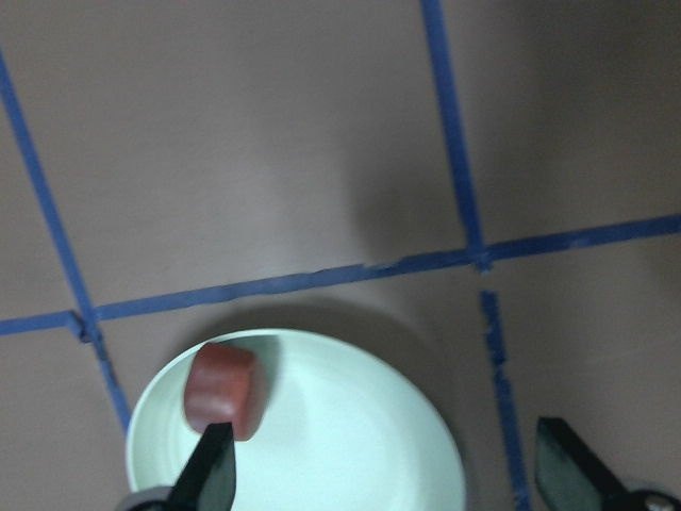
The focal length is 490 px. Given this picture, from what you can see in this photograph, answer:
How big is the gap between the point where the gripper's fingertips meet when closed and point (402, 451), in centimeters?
14.0

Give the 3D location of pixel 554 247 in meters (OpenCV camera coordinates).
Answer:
(0.106, -0.005, 0.248)

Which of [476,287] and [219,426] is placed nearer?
[219,426]

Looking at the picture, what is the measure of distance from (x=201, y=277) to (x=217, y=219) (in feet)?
0.119

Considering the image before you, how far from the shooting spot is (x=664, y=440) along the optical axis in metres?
0.268

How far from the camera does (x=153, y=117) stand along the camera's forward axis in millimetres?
262

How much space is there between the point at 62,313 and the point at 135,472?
10.7 cm

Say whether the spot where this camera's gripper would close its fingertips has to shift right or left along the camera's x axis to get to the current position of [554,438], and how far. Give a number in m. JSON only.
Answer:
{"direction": "right", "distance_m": 0.045}

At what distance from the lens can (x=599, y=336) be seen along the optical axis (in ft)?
0.843

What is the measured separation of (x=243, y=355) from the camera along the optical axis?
26.1 cm

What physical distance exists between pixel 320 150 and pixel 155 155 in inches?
3.60

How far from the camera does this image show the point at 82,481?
13.56 inches

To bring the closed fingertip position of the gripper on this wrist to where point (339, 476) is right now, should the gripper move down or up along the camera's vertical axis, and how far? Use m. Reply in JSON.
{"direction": "down", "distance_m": 0.076}

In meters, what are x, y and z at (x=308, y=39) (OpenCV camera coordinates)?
(-0.017, -0.105, 0.239)

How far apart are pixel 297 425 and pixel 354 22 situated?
0.729 ft

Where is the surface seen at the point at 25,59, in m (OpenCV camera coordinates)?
(-0.171, -0.107, 0.264)

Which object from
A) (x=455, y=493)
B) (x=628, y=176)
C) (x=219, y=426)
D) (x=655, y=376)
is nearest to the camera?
(x=219, y=426)

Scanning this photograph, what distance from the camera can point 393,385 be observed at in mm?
274

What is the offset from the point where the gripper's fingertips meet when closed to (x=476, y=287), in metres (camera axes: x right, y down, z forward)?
(0.057, -0.041, 0.099)

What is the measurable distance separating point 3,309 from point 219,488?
10.30 inches

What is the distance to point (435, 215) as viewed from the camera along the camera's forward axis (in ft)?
0.829

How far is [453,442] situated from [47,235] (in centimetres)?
26.7

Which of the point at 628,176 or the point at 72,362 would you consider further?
the point at 72,362

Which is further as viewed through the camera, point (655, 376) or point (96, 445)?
point (96, 445)

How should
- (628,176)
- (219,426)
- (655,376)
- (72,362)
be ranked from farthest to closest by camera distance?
(72,362), (655,376), (628,176), (219,426)

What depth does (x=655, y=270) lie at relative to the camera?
9.58 inches

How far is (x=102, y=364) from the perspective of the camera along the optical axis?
31.2cm
